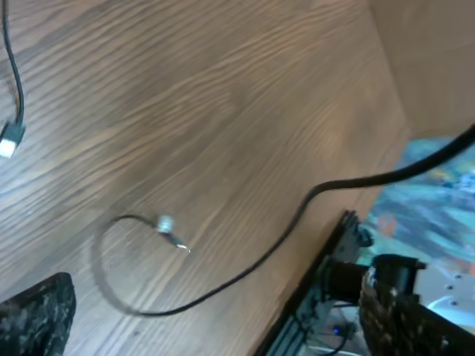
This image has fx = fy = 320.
(1) how far sideways is the white plug at pixel x=6, y=146 from the tool tip
Answer in meters.
Solution: 0.192 m left
(2) What forward advance puts the fingertips level with the white plug at pixel x=6, y=146? Answer in meters.
Solution: 0.196 m
